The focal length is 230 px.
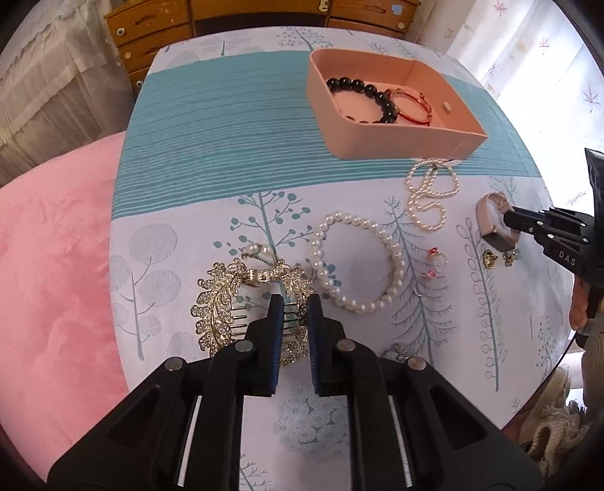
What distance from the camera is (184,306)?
0.143 meters

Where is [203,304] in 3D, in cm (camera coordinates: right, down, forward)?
(-5.5, 3.9, 12.7)

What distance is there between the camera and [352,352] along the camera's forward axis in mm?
71

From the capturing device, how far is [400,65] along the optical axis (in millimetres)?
208

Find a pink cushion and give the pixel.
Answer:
(57, 264)

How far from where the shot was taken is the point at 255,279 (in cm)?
13.2

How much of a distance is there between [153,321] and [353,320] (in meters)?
0.143

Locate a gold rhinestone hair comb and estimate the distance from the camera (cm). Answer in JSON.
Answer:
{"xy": [218, 303], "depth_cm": 12.7}

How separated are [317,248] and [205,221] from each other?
0.084m

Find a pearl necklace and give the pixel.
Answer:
(427, 208)

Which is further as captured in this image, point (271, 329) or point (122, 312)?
point (122, 312)

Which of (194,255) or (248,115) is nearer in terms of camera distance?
(194,255)

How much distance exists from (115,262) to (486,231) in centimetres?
34.5

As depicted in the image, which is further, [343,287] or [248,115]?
[248,115]

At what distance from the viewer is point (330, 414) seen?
12.8cm

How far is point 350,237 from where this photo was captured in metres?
0.169

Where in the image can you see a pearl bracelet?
(396,264)

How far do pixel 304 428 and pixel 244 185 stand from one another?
0.188 m

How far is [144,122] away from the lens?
0.189m

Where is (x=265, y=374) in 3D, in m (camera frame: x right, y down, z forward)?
(-0.010, 0.045, 0.067)

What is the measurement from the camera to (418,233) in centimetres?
17.5
